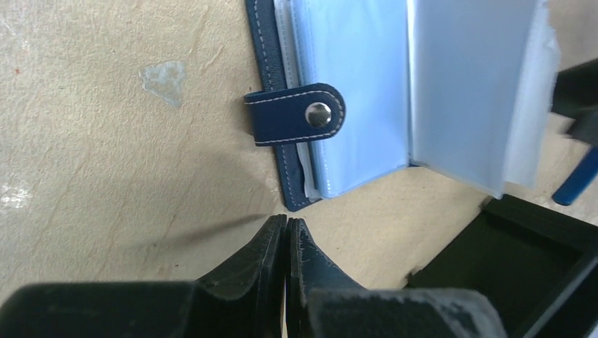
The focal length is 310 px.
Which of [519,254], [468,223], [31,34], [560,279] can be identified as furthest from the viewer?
[468,223]

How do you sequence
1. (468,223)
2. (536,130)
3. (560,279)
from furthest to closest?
(468,223) → (560,279) → (536,130)

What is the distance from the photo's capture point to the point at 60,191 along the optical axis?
0.114 meters

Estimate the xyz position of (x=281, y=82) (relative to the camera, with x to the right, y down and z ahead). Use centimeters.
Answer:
(-0.8, -3.8, 13.5)

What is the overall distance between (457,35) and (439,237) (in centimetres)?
16.4

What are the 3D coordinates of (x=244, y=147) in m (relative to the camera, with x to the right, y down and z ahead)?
(-0.025, -0.010, 0.143)

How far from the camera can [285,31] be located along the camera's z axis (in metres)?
0.128

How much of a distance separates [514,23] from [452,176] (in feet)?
0.234

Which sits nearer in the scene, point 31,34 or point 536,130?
point 31,34

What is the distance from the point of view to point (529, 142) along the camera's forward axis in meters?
0.125

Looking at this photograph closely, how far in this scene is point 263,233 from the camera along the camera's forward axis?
0.115m

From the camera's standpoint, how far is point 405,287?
0.789 feet

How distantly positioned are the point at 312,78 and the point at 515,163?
3.62 inches

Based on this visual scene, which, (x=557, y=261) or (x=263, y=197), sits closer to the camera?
(x=263, y=197)

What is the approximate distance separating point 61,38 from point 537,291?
27.8cm

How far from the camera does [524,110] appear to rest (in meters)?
0.118

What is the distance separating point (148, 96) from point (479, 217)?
262mm

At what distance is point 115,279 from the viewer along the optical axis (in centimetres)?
13.3

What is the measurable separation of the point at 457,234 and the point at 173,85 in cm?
24.3

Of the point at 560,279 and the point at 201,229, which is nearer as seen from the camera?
the point at 201,229

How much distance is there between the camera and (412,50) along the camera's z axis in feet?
0.514

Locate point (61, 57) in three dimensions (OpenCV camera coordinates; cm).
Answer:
(-7.9, -3.7, 10.3)

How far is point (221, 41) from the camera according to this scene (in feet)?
0.409
